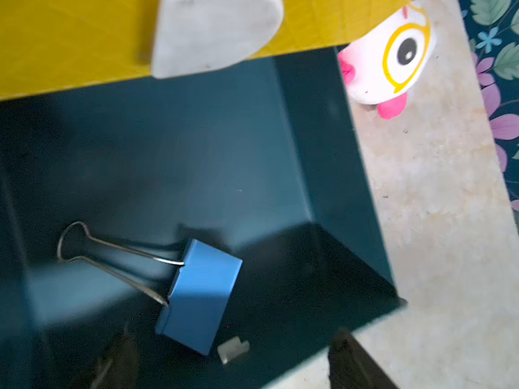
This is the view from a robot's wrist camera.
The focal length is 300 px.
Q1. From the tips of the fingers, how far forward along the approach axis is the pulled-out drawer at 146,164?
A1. 9.9cm

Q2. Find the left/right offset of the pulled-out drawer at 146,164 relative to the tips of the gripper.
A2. 5.4cm to the left

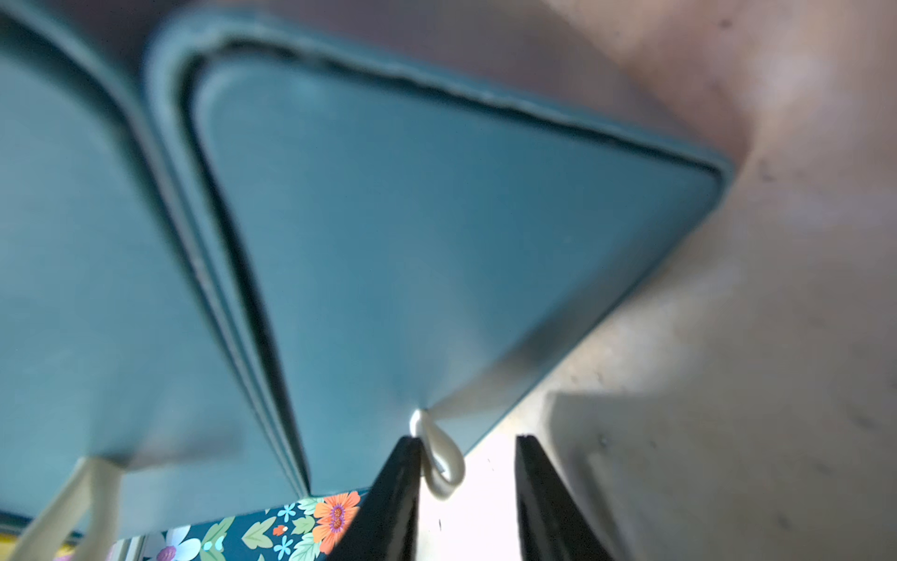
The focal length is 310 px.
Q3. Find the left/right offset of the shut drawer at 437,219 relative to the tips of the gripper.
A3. 0.4cm to the left

